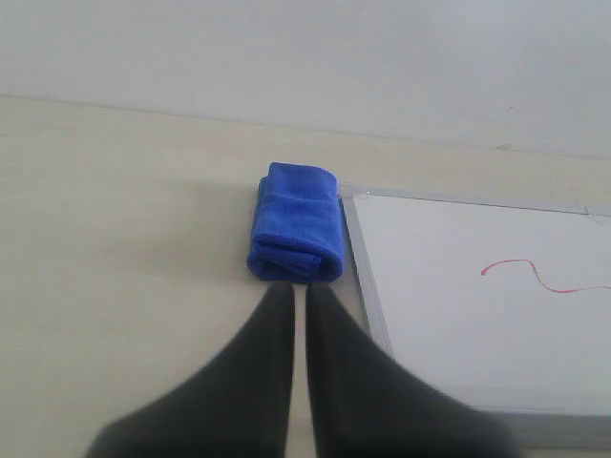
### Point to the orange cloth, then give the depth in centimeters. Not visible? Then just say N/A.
N/A

